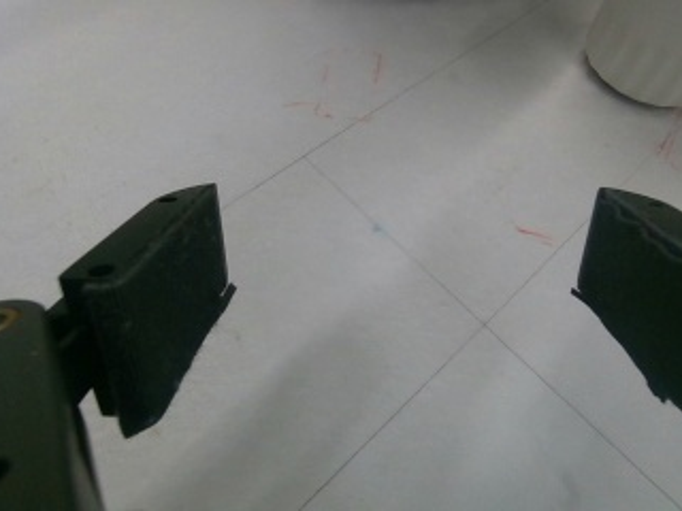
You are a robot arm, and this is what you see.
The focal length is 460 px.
Q1. what depth is the point at (506, 431) at
Answer in mm. Tell me briefly.
A1. Roughly 130 millimetres.

Q2. Please give distance of the point at (201, 363) from the point at (506, 431). Answer in mm. Answer in a sentence.
A2. I get 91 millimetres.

Q3. Determine the distance from the point at (599, 218) to the point at (354, 360). Answer in mm. Answer in a sentence.
A3. I get 81 millimetres.

Q4. I'm wondering how far the point at (15, 54) is from the point at (572, 262). Answer in mm. Tell me briefly.
A4. roughly 243 millimetres

Q5. From where this photo was taken, how far away is the point at (599, 218), in mm? Tell me briefly.
A5. Roughly 87 millimetres from the viewpoint.

Q6. Looking at this photo, what's the depth of the point at (572, 262), in mm? Answer in a sentence.
A6. The camera is 158 millimetres from the point at (572, 262).

Q7. The point at (459, 297) further away than the point at (15, 54)? Reply YES or NO.
A7. NO

